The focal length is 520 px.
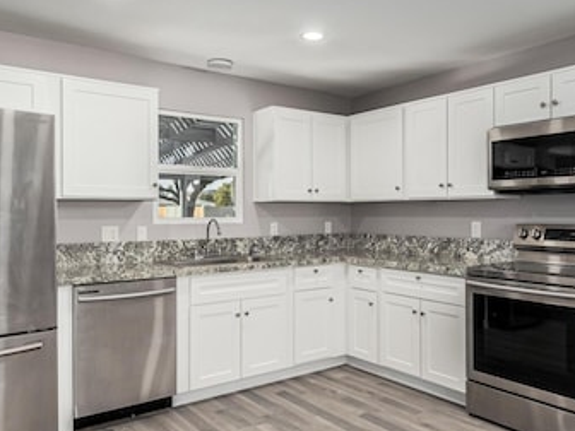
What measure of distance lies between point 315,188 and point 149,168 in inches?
60.7

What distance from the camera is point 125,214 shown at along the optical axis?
4007mm

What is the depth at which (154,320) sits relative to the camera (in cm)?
348

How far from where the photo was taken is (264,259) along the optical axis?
4.44 m

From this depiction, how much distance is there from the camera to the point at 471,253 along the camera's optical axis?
13.5 feet

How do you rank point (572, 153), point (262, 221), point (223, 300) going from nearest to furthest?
point (572, 153) → point (223, 300) → point (262, 221)

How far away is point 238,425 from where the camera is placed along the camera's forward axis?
3312 mm

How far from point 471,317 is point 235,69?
2692mm

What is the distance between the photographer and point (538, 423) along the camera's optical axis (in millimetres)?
2924

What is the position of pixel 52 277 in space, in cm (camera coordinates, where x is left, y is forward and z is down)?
(127, 291, 34)

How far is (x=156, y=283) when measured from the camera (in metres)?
3.47

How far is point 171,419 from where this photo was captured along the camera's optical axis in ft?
11.3

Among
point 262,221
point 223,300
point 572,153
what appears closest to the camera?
point 572,153

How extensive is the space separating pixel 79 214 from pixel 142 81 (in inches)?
45.1

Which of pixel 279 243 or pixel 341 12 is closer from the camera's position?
pixel 341 12

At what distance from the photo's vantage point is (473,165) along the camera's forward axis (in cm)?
376

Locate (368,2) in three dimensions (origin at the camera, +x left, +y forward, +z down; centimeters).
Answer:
(-47, 296, -123)

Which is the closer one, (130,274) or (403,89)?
(130,274)

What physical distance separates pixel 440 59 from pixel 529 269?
5.83ft

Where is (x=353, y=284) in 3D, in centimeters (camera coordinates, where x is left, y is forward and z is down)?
(-56, 438, 58)

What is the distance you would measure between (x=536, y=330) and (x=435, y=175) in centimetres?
150

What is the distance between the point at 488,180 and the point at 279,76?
2049 mm

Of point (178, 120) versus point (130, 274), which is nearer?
point (130, 274)
